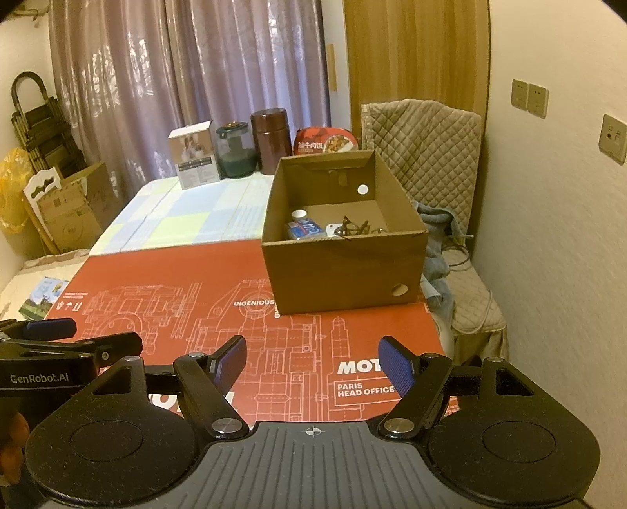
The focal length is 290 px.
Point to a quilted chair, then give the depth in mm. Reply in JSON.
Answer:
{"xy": [431, 157], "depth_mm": 847}

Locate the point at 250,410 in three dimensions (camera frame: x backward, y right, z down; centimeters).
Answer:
(-32.1, -7.3, 16.9)

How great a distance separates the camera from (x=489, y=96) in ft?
2.451

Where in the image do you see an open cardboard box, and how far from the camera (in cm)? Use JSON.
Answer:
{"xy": [345, 274], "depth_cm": 38.4}

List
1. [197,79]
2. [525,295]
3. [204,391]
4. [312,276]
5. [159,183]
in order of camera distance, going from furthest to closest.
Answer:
[197,79]
[159,183]
[525,295]
[312,276]
[204,391]

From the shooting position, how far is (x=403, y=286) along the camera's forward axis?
1.320 ft

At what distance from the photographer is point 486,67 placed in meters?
0.678

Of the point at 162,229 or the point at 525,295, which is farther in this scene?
the point at 525,295

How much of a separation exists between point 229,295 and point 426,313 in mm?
316

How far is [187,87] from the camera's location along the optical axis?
4.342ft

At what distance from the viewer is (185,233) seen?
0.647 m

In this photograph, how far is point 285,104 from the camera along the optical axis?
147.6cm

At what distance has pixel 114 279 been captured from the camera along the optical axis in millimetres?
541

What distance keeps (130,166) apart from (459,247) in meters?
2.025

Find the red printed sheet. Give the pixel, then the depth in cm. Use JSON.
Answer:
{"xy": [176, 282], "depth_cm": 51.8}

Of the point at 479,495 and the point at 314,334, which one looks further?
the point at 314,334

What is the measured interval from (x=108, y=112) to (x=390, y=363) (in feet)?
7.076

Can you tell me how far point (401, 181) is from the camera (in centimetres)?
89.7

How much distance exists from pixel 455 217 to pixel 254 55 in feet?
4.459

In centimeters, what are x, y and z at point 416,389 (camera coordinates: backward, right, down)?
(-7.1, 2.8, 3.2)

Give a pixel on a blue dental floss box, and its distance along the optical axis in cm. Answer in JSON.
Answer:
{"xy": [306, 229], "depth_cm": 50.1}
